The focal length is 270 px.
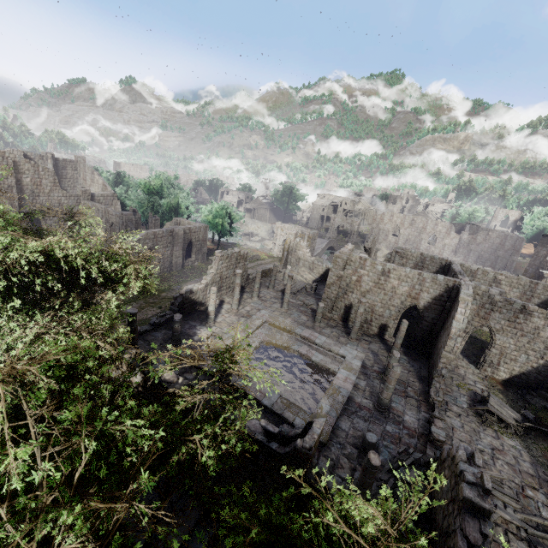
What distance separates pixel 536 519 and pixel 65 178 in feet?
219

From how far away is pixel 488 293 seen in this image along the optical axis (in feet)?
69.2

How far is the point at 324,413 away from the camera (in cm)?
1565

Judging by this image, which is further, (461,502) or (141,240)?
(141,240)

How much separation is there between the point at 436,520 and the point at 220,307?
787 inches

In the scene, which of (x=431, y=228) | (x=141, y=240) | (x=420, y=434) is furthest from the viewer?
(x=431, y=228)

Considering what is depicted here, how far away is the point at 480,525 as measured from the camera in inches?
327

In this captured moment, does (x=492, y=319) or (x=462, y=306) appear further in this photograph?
(x=492, y=319)

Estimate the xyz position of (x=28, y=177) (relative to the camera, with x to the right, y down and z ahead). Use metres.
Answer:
(-32.79, -12.88, 36.62)

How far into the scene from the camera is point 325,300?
90.2 ft

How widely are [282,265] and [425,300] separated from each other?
19432 millimetres

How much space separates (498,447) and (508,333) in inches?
356

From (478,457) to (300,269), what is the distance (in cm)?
2939

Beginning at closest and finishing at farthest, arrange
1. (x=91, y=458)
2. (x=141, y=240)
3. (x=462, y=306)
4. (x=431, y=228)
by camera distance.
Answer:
(x=91, y=458) < (x=462, y=306) < (x=141, y=240) < (x=431, y=228)

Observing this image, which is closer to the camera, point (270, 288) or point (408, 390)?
point (408, 390)

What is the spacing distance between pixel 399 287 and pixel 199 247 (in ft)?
91.7

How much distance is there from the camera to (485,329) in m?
29.9

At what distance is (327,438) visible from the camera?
46.1 ft

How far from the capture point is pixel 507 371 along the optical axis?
2162cm

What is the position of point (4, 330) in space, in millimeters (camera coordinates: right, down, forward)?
(-8561, 1783, 8711)

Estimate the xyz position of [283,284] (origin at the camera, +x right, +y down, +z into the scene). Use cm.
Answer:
(123, 133, 3416)

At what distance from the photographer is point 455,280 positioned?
2202 cm

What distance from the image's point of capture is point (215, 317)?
950 inches
